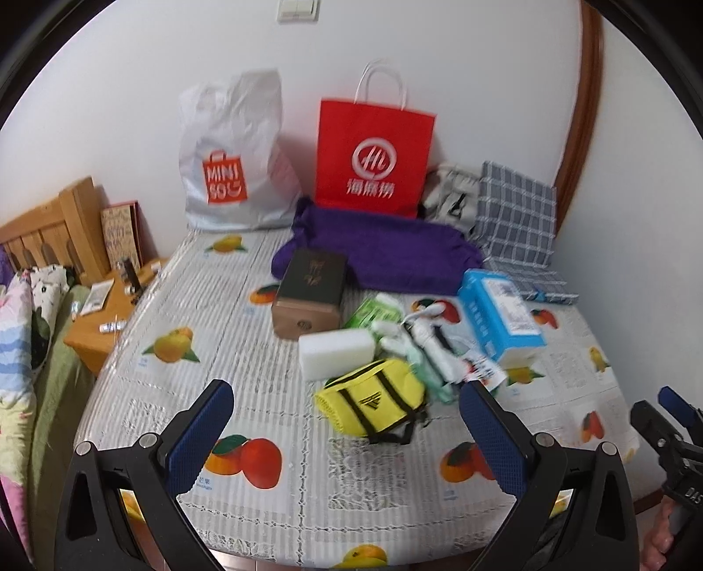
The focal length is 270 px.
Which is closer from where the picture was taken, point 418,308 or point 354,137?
point 418,308

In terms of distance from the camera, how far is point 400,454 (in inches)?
9.76

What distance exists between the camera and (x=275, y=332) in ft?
1.102

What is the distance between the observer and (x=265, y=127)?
0.371 meters

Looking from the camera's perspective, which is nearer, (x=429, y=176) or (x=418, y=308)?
(x=418, y=308)

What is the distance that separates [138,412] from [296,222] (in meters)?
0.391

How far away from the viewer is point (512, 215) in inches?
19.68

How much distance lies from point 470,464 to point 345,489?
0.463ft

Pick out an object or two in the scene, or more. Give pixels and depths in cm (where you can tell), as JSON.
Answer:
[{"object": "blue tissue pack", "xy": [501, 316], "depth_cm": 33.4}, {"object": "grey bag", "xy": [448, 198], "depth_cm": 55.4}, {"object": "bedside cabinet", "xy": [106, 316]}, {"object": "grey checked cushion", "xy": [516, 220], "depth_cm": 50.7}, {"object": "dark box", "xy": [310, 292], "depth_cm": 31.8}, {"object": "bed", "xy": [22, 334]}]

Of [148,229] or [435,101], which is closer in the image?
[435,101]

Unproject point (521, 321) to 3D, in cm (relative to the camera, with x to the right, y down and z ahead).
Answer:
(25.1, 2.3, 33.1)

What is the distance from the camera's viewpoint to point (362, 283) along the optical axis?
41.4 centimetres

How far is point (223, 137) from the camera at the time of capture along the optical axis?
356mm

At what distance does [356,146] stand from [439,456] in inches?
20.69

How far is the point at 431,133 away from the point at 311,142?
0.913 ft

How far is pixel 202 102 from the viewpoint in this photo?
30.9 centimetres

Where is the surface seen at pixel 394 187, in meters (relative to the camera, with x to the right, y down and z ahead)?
(0.099, -0.247, 0.524)

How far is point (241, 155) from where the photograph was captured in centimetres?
38.4
